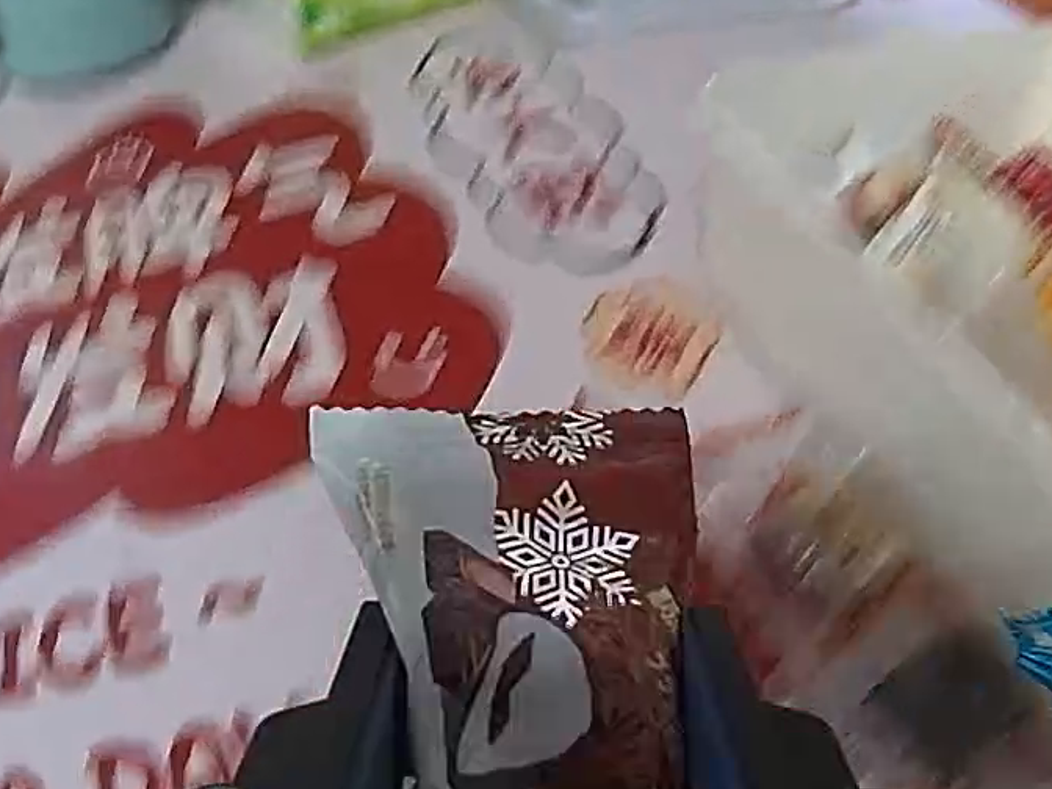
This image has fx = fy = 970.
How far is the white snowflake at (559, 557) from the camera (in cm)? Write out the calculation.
Real span ≈ 1.4 cm
Edges: (517, 576), (622, 531)
Apparent span = √((622 - 517)² + (576 - 531)²) = 114 px
Depth = focal length · real span / apparent span = 970 · 1.4 / 114 = 11.9 cm
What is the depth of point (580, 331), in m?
0.377
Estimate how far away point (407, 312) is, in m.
0.386
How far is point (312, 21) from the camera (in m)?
0.522
